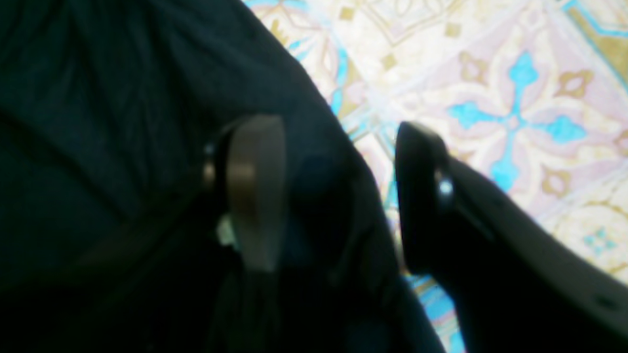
the bare table at x=569, y=61 camera distance (inches) = 6.0
the t-shirt at x=57, y=113 depth value (inches) = 8.0
the spot at x=245, y=186 or the spot at x=568, y=16 in front = spot at x=245, y=186
the t-shirt at x=57, y=113 distance from the bare table at x=569, y=61 (inches) = 10.2
